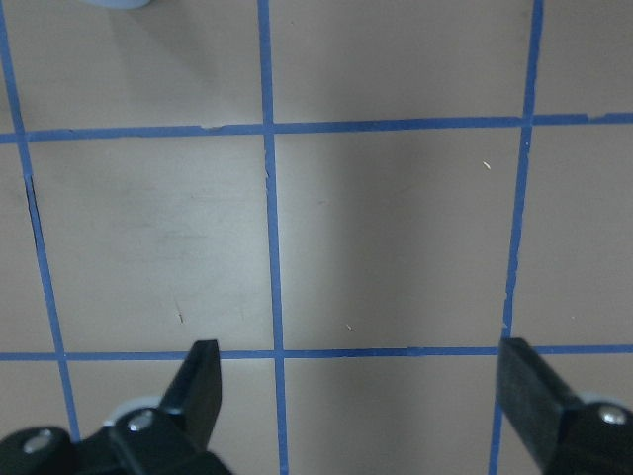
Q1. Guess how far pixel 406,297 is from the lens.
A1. Roughly 47.1 centimeters

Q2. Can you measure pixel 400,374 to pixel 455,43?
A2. Roughly 33.5 centimeters

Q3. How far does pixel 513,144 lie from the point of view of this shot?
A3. Roughly 44.1 centimeters

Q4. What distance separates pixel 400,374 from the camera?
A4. Roughly 48.7 centimeters

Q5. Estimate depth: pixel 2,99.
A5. Roughly 43.3 centimeters

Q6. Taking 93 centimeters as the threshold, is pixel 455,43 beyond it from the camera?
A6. No

